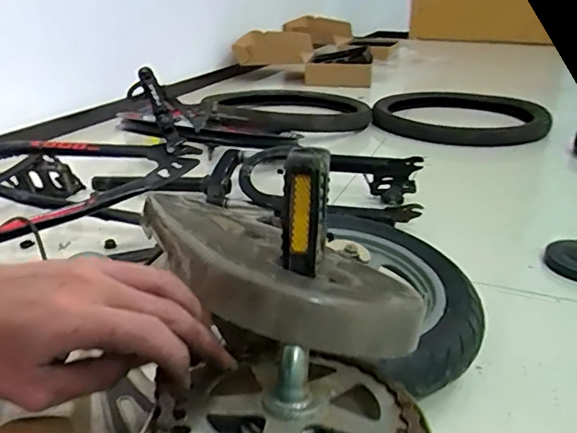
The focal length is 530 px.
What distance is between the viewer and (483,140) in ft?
4.422

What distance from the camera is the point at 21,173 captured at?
36.33 inches

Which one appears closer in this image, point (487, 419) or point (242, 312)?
point (242, 312)

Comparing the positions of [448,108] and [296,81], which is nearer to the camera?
[448,108]

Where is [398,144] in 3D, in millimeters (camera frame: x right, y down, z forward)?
(304, -199, 1460)

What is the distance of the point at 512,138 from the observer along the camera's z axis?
4.659ft

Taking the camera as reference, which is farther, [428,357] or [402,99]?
[402,99]

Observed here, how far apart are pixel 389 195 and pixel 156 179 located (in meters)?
0.461

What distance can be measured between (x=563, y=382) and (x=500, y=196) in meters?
0.726

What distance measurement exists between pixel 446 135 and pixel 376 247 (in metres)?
0.779

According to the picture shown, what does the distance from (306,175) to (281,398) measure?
0.118 m

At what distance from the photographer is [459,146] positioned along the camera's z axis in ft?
4.601

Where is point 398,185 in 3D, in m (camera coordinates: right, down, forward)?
(0.200, -0.057, 0.958)

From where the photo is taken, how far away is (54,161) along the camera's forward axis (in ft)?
3.040

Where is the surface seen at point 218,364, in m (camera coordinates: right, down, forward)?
(-0.039, 0.081, 0.289)

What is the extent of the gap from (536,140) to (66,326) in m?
1.399

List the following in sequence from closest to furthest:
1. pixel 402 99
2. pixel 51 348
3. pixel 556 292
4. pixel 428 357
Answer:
pixel 51 348
pixel 428 357
pixel 556 292
pixel 402 99

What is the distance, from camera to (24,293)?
25.6 cm

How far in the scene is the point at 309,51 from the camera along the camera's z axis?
2.060 metres

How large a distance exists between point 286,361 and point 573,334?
1.652 feet

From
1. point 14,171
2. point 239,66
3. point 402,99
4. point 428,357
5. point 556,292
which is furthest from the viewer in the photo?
point 239,66

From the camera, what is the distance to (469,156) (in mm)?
1415

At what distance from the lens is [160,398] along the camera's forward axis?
254mm
